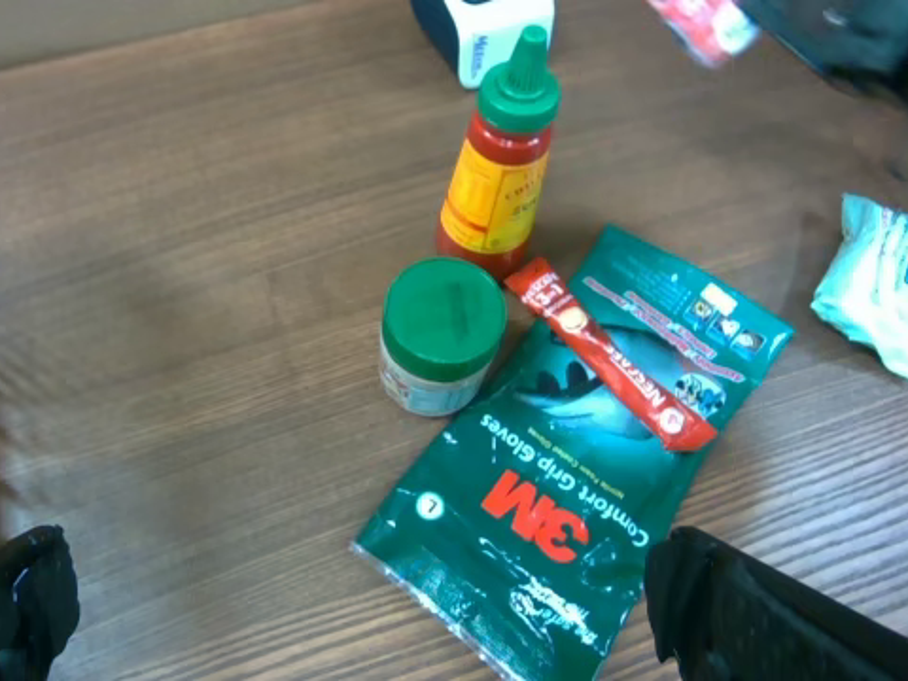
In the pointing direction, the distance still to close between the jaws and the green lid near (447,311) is 23 cm.
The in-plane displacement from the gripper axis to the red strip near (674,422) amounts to 18 cm right and 13 cm down.
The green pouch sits 27 cm from the gripper's fingertips.
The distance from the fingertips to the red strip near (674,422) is 33 cm.
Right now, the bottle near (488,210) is 29 cm from the gripper tips.
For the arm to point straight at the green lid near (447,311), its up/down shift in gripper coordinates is 6 cm down.
